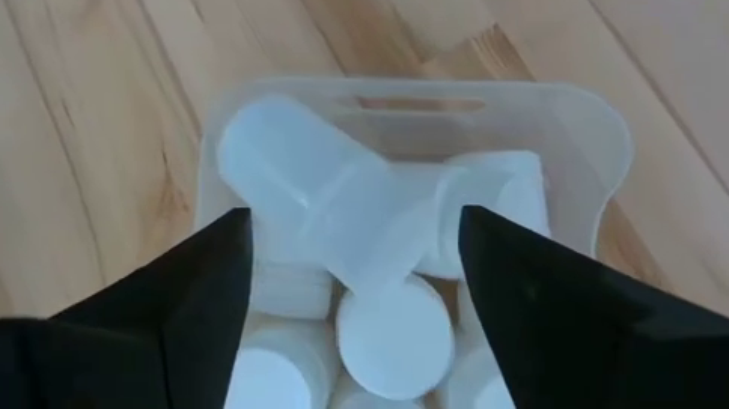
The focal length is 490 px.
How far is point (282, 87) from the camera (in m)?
0.250
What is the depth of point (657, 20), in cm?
23.4
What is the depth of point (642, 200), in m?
0.221
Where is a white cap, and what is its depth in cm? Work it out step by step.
Pixel: (395, 334)
Edge pixels: (343, 356), (451, 326)
Size in the image = √((451 − 343)² + (356 − 326)²) = 112 px
Actual size ≈ 3.5 cm
Distance = focal length × actual size ÷ size in the image = 490 × 3.5 ÷ 112 = 15.3 cm
